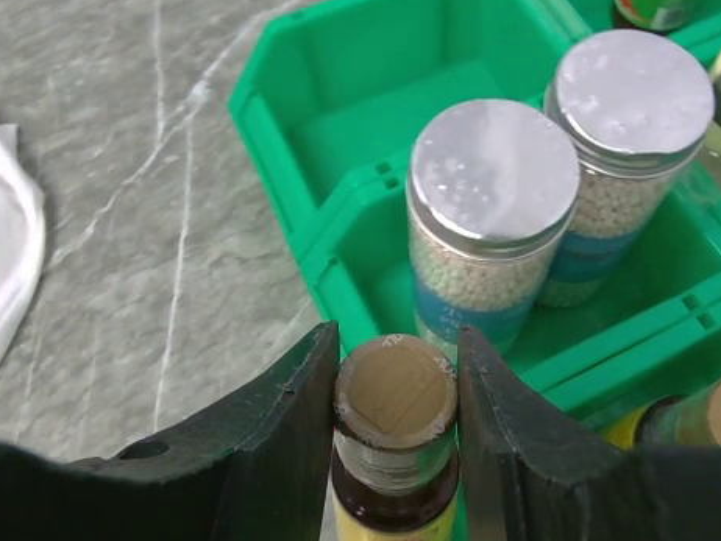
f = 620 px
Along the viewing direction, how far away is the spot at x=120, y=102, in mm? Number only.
429
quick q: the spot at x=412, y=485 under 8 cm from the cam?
Nope
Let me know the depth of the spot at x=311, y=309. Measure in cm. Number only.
35.1
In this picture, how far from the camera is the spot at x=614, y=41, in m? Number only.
0.216
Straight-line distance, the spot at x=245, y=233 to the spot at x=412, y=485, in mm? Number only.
252
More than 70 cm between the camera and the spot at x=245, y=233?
Nope
